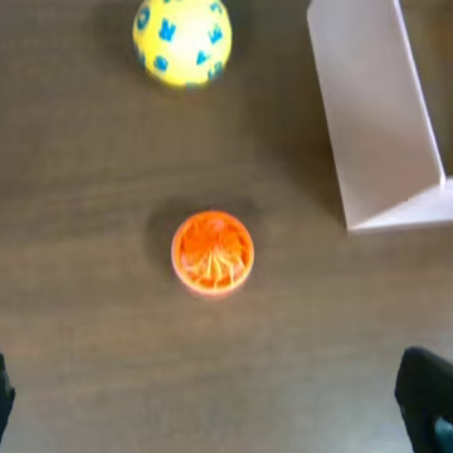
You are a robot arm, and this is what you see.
I'd like the distance from the camera to the yellow ball. (in centimetres) No need to be exact. Don't use digits.
=> twenty-five centimetres
width of the orange ridged disc in centimetres? No need to be exact. Don't use digits.
=> five centimetres
Compute the depth of the orange ridged disc in camera coordinates. (in centimetres) No need to be exact. Don't use digits.
=> twenty-five centimetres
